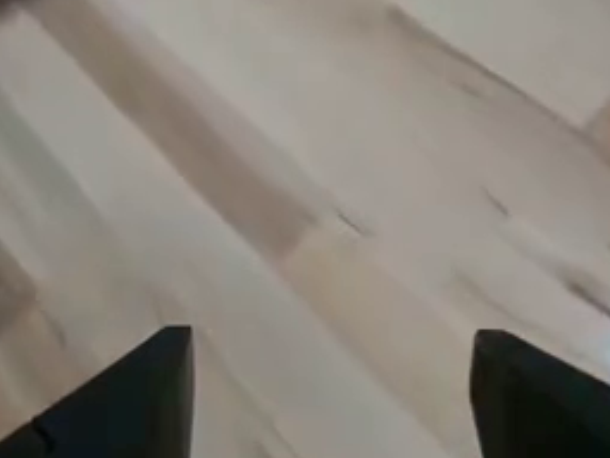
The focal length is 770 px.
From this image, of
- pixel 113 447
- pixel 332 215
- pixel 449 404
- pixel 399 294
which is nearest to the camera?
pixel 113 447

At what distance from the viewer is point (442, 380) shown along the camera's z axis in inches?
11.99

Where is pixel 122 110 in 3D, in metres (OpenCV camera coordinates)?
(-0.099, -0.064, 0.415)

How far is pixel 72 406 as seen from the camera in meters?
0.08

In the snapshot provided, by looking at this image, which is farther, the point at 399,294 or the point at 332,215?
the point at 332,215

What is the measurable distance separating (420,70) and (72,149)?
19.2 cm

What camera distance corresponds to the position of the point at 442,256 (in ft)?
1.06

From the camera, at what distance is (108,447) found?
0.07 meters

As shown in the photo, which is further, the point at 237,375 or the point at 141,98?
the point at 141,98

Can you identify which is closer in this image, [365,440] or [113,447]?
[113,447]

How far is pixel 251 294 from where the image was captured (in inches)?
13.66

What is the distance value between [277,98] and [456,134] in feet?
0.30

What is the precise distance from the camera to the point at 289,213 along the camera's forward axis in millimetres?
356

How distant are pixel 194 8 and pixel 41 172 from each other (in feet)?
0.41

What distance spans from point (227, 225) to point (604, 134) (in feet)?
0.55

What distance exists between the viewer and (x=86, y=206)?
399 mm

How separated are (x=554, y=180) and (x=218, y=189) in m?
0.15

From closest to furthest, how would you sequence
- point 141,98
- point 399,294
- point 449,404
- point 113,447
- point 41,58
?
point 113,447 < point 449,404 < point 399,294 < point 141,98 < point 41,58

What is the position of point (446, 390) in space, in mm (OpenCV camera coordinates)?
(54, 62, 303)

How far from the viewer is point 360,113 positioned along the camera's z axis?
14.34 inches

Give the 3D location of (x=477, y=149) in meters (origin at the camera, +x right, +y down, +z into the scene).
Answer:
(0.074, -0.034, 0.337)

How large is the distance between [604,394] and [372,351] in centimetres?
23.7

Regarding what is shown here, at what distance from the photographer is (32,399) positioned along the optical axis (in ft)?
1.20
